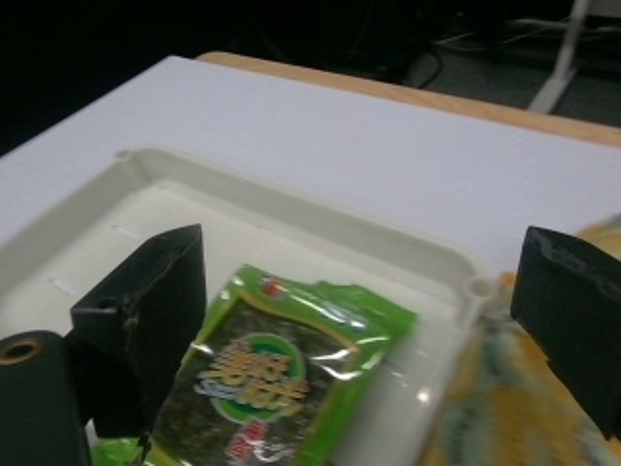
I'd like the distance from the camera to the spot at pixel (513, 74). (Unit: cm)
Roughly 166.6cm
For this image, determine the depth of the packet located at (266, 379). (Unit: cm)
Roughly 22.6cm
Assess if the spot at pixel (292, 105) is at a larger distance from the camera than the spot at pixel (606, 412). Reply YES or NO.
YES
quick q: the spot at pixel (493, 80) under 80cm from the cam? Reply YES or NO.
NO
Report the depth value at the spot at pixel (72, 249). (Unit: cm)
Roughly 35.0cm
